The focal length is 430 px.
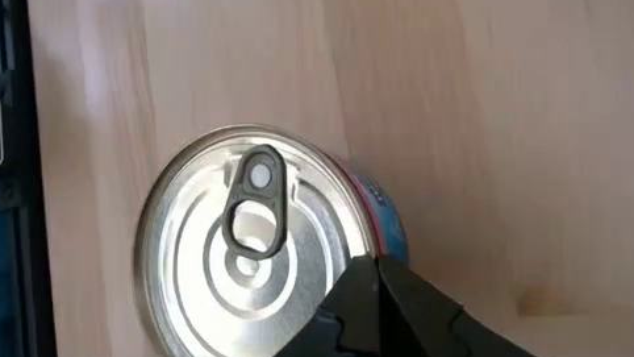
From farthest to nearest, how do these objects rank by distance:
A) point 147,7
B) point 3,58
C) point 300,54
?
point 3,58 > point 147,7 > point 300,54

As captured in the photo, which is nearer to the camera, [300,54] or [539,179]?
[539,179]

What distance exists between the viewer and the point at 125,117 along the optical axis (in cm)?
20.8

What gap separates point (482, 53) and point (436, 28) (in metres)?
0.018

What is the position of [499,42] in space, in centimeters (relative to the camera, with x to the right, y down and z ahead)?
(5.7, -4.3, 13.4)

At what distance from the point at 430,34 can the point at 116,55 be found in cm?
15.2

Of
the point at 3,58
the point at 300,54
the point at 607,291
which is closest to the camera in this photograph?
the point at 607,291

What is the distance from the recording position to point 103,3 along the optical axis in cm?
22.1

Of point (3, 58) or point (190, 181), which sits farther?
point (3, 58)

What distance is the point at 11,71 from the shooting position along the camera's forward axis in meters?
0.248

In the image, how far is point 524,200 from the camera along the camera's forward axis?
127 mm

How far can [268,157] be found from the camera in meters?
0.120

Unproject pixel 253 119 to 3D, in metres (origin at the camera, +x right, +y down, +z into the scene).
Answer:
(-0.025, -0.023, 0.175)

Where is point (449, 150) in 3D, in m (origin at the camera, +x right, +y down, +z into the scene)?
(0.043, -0.009, 0.139)

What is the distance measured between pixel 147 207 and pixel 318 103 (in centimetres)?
7.0

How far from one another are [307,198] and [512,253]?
0.215ft

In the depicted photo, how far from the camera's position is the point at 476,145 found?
0.443 feet

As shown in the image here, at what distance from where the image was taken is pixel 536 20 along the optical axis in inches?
5.11

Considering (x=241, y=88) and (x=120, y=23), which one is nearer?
(x=241, y=88)

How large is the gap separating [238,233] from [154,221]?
29 millimetres

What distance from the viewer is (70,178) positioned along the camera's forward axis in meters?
0.224

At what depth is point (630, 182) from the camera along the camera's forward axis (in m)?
0.115
